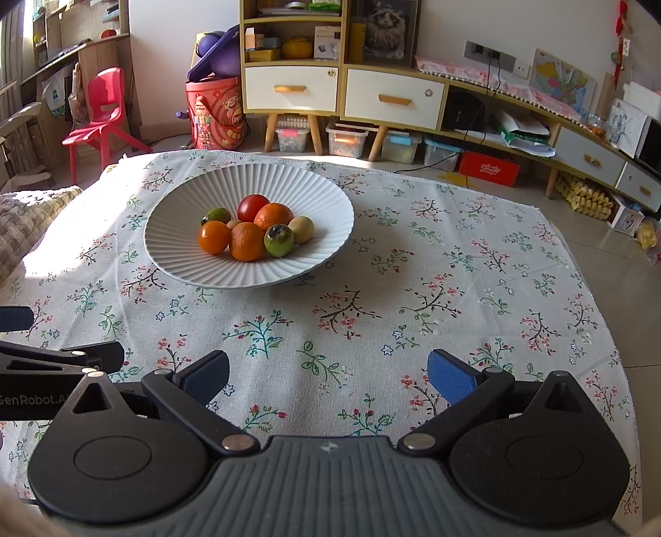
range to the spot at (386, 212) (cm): 37.9
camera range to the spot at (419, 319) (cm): 26.0
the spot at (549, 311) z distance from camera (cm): 27.5
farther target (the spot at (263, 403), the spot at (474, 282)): spot at (474, 282)
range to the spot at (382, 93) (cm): 97.1
